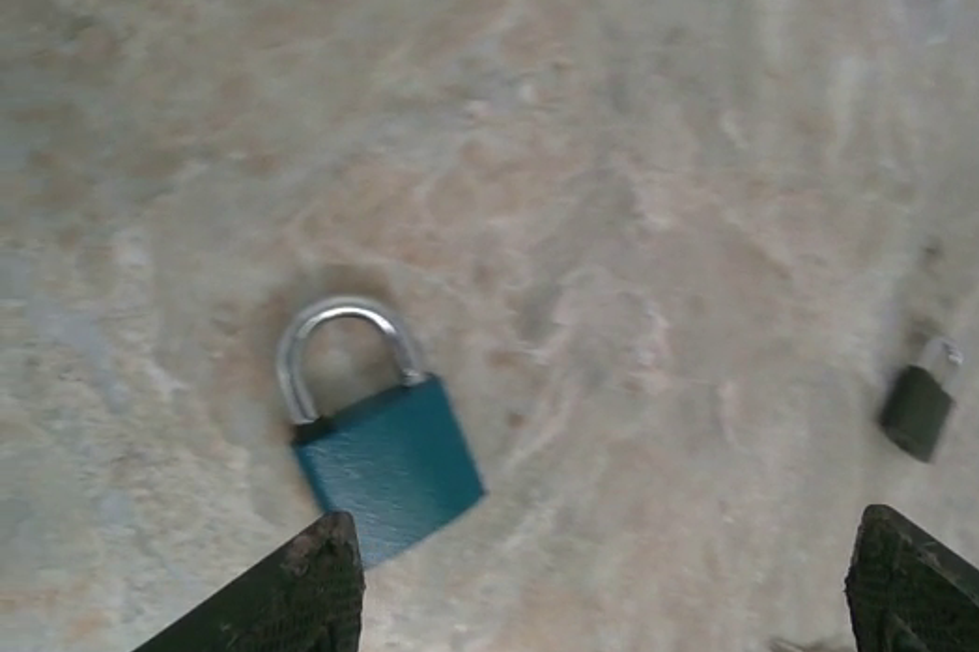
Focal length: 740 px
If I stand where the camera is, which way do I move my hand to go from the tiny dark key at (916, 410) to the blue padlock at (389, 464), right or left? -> left
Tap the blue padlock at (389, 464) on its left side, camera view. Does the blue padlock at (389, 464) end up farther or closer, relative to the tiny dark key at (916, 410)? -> closer
